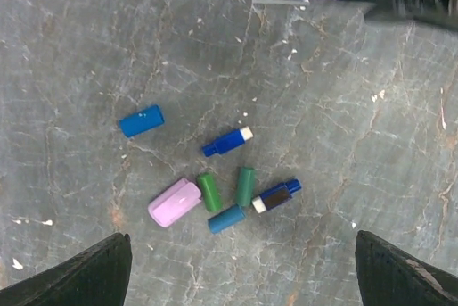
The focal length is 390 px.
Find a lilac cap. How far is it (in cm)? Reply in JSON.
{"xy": [178, 199], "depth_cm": 30.1}
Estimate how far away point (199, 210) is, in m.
0.321
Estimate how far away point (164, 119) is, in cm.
30.2
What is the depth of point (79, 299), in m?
0.102
